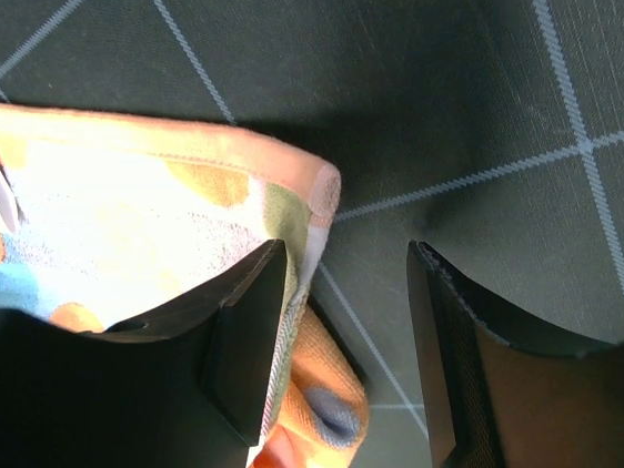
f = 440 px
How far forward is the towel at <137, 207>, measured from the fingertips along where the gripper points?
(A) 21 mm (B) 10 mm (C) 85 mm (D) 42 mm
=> (D) 42 mm
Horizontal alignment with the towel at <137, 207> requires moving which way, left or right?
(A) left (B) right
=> (A) left
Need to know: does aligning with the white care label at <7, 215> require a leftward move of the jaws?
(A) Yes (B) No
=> (A) Yes
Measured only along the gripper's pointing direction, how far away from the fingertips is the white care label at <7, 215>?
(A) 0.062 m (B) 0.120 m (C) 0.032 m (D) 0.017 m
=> (A) 0.062 m
